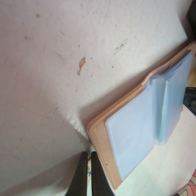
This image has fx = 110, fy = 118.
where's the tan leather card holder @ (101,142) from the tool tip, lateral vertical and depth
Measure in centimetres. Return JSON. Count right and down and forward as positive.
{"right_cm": 1.1, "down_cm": -1.7, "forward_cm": 0.2}
